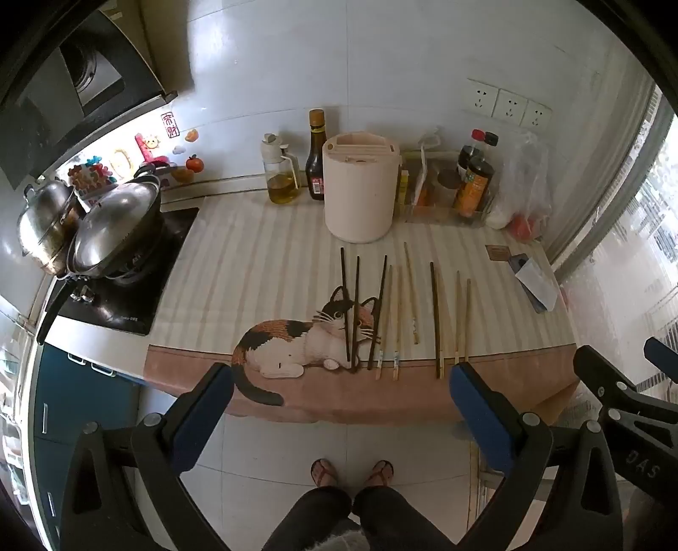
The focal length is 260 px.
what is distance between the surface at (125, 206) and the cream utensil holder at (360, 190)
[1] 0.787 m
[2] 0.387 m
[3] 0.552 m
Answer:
3
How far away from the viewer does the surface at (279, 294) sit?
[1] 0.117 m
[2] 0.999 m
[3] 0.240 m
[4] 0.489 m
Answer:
4
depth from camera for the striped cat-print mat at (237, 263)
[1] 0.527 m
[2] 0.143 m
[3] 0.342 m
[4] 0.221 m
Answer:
1
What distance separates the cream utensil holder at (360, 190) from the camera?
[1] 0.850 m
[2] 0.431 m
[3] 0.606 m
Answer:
2
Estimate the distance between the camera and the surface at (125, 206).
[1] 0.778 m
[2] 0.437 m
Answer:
2
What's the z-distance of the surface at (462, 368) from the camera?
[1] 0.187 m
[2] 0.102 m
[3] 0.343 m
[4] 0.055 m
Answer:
2
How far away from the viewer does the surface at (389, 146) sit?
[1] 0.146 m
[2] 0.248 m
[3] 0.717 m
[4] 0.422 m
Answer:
4
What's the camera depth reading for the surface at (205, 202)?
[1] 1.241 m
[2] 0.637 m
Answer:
2
